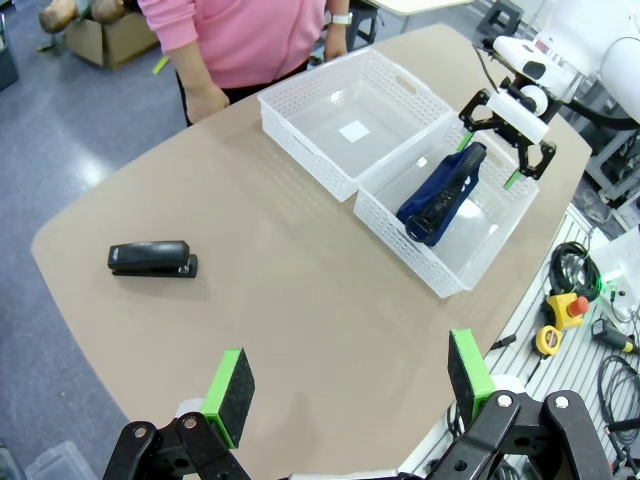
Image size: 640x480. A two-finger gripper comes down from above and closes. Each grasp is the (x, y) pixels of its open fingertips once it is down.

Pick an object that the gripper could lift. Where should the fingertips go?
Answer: [[149, 287], [157, 236]]

